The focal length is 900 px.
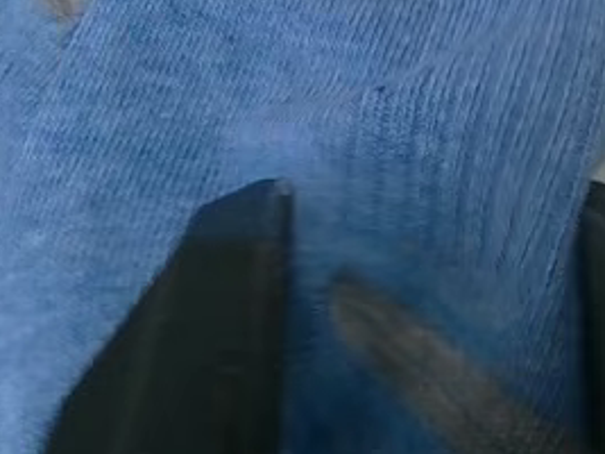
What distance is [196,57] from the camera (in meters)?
0.113

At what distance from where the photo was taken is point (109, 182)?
4.31 inches

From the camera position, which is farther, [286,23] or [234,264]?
[286,23]

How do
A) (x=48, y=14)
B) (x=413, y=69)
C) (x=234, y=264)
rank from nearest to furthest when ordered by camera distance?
(x=234, y=264)
(x=413, y=69)
(x=48, y=14)

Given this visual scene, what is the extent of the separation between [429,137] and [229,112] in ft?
0.095

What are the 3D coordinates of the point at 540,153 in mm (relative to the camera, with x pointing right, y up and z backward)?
(24, 8, -91)

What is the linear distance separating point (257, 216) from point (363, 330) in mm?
16

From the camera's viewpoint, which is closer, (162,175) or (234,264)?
(234,264)

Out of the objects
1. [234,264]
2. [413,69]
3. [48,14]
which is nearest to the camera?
[234,264]

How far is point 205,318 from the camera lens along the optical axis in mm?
73

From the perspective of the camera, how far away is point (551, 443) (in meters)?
0.084

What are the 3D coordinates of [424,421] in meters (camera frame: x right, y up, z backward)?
(0.011, -0.018, -0.087)

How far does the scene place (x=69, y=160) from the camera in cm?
11.2

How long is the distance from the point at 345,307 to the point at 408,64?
0.099 feet

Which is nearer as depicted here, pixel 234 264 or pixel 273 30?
pixel 234 264

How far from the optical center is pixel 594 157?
0.094m

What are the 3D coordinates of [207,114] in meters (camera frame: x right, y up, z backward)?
(-0.012, 0.014, -0.110)

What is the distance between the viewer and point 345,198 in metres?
0.094

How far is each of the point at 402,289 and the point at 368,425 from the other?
13mm

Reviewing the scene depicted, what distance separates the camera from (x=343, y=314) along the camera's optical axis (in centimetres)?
9.2

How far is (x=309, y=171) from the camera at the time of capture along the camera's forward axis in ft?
0.322
